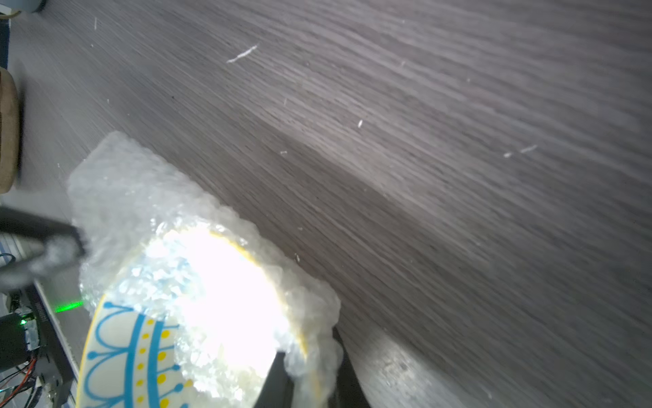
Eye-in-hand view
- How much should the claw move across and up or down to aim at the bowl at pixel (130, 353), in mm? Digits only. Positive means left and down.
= (99, 30)
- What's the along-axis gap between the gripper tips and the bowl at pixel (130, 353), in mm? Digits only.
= 11
